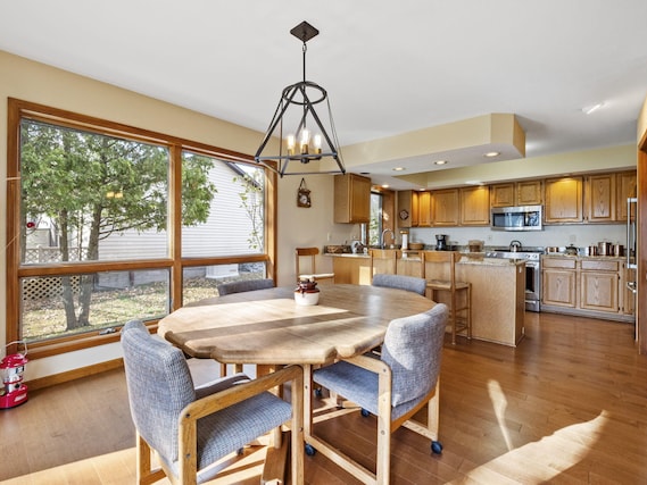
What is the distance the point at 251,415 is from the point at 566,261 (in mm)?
5326

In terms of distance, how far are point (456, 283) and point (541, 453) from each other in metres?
2.10

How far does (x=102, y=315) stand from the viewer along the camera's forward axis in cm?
288

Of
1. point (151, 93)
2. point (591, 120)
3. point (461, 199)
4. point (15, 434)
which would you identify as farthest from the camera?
point (461, 199)

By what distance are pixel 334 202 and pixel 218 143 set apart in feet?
6.92

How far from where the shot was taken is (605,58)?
92.4 inches

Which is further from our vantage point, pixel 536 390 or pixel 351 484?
pixel 536 390

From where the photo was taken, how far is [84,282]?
2739 mm

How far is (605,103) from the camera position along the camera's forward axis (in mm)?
3102

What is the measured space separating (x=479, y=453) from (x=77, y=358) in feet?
9.95

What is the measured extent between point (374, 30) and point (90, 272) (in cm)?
290

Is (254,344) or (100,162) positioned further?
(100,162)

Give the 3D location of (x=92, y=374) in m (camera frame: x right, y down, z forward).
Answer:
(-1.97, 1.13, 2.72)

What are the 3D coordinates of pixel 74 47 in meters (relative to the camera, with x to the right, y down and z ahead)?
(-1.74, -1.36, 2.22)

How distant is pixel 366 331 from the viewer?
4.96ft

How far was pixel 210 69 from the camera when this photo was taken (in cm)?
253

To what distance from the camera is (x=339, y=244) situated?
5.30m

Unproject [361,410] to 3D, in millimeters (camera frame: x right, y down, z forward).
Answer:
(252, 1139, 2188)

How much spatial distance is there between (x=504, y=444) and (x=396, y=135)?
3.32 metres

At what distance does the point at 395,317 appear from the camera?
1740mm

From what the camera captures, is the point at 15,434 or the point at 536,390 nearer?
the point at 15,434

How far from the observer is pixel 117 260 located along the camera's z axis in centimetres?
292

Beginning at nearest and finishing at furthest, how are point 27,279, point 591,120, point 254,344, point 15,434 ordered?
point 254,344
point 15,434
point 27,279
point 591,120
